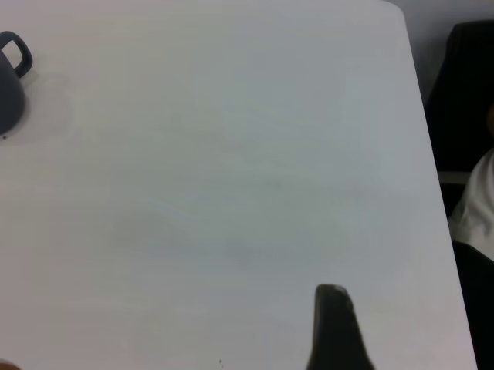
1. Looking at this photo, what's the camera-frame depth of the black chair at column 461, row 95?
36.4 inches
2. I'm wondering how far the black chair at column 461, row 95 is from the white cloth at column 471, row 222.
12.0 inches
